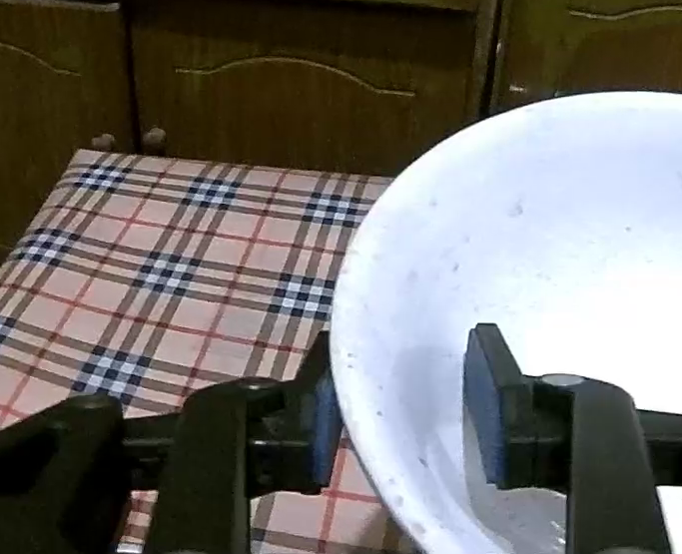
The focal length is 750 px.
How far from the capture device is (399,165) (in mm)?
768

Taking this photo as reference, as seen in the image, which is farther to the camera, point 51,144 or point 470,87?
point 51,144

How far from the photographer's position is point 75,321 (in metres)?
0.480

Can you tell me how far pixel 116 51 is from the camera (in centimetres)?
74.8

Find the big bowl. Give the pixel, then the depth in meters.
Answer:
(674, 268), 0.188 meters

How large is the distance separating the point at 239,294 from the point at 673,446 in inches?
17.08

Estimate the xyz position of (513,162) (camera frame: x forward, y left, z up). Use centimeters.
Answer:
(18.0, -4.3, 2.8)

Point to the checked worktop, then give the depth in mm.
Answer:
[155, 268], 528 mm

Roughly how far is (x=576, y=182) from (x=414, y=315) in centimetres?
6.1

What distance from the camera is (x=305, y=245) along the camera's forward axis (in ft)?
1.811

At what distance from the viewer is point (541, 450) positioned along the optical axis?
0.334 feet

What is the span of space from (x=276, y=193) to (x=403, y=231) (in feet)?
1.476

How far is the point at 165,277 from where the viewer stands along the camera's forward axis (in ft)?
1.701

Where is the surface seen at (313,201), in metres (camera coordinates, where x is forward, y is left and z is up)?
(0.593, 0.023, 0.060)

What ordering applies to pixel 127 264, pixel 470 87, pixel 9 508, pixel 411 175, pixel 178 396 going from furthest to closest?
pixel 470 87, pixel 127 264, pixel 178 396, pixel 411 175, pixel 9 508

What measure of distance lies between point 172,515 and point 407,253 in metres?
0.097

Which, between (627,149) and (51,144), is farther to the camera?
(51,144)

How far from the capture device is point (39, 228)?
0.553m

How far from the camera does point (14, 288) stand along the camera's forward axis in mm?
495
